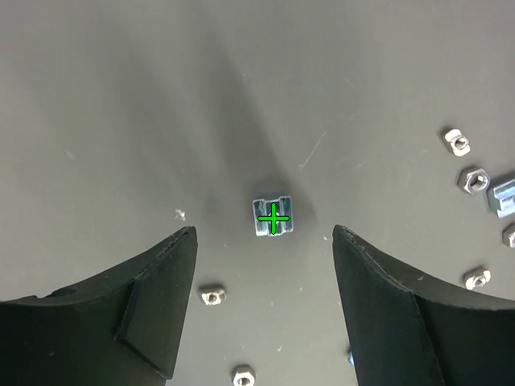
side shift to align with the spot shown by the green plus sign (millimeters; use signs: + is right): +5
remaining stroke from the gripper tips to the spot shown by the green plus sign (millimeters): 14
